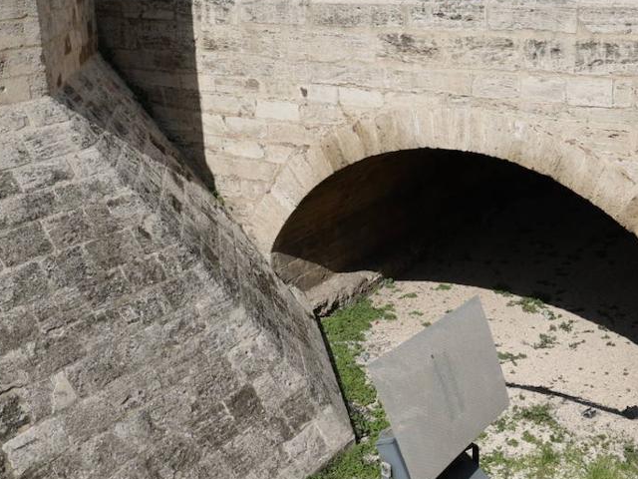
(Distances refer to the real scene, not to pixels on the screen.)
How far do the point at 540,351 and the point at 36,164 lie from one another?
4989 millimetres

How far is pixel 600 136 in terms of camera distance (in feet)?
18.6

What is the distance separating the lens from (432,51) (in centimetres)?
619

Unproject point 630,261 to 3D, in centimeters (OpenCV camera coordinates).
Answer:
(381, 27, 975)

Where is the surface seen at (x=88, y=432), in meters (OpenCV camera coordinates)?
(-1.30, 1.09, 4.68)

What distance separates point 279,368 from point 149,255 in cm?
120

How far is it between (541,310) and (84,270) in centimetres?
527

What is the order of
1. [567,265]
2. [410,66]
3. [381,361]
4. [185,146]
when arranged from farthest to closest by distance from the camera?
1. [567,265]
2. [185,146]
3. [410,66]
4. [381,361]

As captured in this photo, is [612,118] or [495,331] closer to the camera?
[612,118]

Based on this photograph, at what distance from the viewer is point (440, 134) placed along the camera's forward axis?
6.38 m

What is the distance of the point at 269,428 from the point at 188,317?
2.99 ft

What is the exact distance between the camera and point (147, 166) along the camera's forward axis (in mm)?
6531

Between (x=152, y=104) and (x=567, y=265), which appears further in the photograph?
(x=567, y=265)

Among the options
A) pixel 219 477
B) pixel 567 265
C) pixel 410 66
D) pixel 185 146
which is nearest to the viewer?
pixel 219 477

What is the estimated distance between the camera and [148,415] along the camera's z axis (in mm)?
4938

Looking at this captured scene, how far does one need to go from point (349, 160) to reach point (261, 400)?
2388 millimetres

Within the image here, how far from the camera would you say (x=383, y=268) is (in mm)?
9595

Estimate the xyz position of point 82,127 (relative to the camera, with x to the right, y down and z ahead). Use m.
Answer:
(-1.71, -0.82, 5.83)

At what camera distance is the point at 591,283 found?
9.28 m

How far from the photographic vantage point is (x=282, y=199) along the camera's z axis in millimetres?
7491

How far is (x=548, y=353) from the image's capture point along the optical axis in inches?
307

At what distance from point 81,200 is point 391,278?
494 centimetres

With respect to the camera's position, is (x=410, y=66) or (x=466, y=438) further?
(x=410, y=66)
